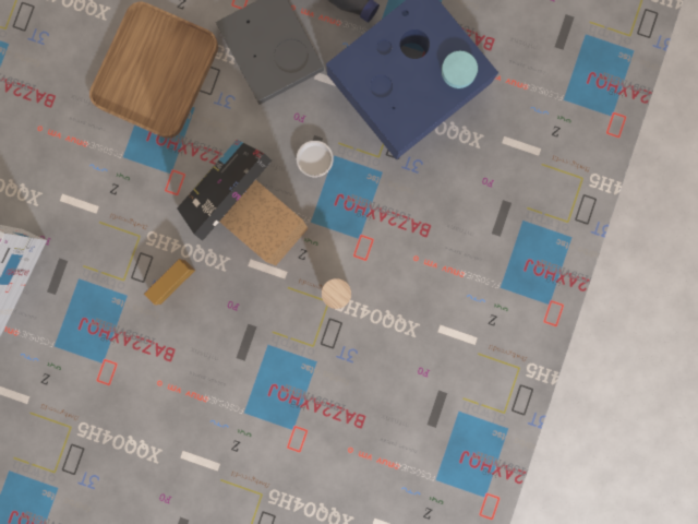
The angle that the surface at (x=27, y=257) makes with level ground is 90°.
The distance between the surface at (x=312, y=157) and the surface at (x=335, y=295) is 21.3cm.
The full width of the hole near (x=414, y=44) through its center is 4.2cm.
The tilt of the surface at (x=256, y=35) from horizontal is 0°.
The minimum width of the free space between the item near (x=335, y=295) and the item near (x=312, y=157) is 15.1cm.
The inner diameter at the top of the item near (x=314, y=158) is 4.9cm.
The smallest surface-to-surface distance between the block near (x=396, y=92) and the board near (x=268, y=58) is 0.8cm.
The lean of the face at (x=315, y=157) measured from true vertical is 90°.
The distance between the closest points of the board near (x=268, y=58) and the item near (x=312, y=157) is 8.6cm.
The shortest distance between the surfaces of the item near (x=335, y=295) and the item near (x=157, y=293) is 19.0cm.
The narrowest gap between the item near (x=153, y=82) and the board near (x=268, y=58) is 1.0cm.
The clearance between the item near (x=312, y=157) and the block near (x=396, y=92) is 6.7cm.
